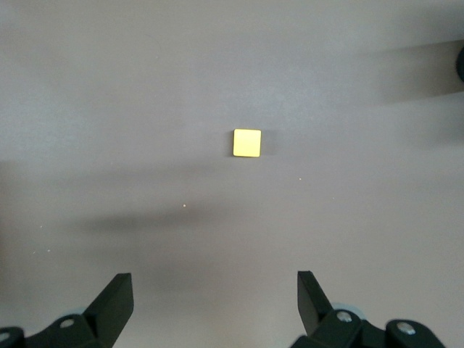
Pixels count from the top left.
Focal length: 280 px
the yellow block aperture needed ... 5.1 centimeters.
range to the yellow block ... 52.3 centimeters.
